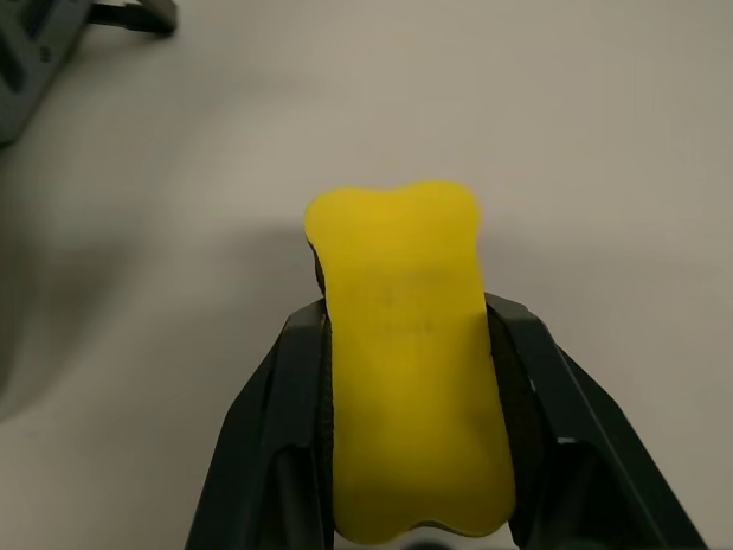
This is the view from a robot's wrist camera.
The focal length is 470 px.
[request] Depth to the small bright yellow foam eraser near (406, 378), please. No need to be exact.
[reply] Measured from the camera, the small bright yellow foam eraser near (406, 378) is 8 cm away.
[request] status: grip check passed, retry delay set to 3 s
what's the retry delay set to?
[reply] 3 s
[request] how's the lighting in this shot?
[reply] fairly dim, with soft shadows
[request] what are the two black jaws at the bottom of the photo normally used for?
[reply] they're used to grip and hold things.
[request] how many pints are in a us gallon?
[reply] 8 pints
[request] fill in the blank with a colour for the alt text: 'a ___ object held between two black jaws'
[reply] yellow
